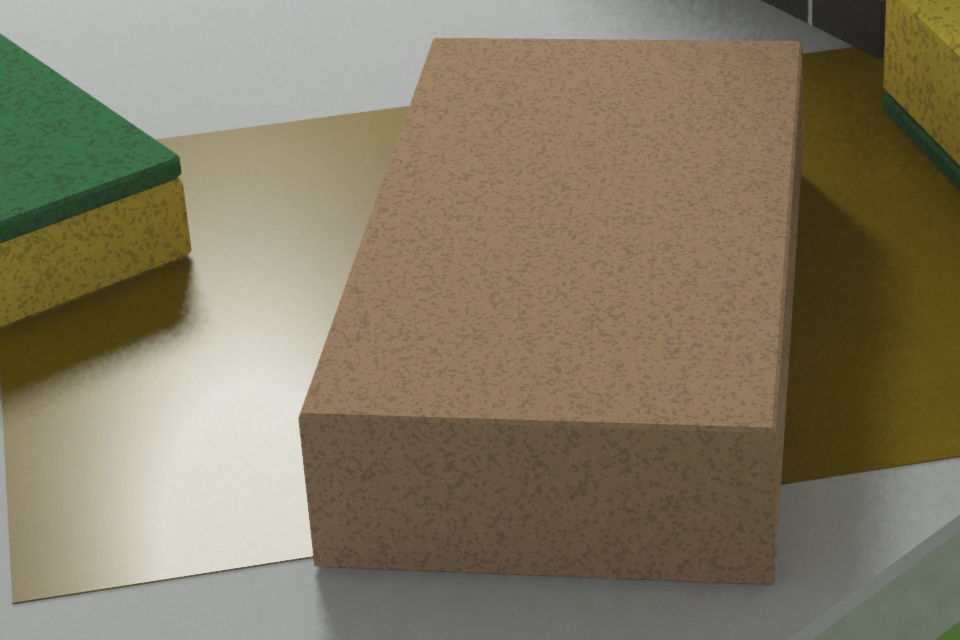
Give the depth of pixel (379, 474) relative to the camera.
roughly 53.3 centimeters
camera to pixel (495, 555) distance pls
roughly 54.0 centimeters
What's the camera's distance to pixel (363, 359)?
roughly 54.5 centimeters
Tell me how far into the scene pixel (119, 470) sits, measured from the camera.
roughly 58.5 centimeters
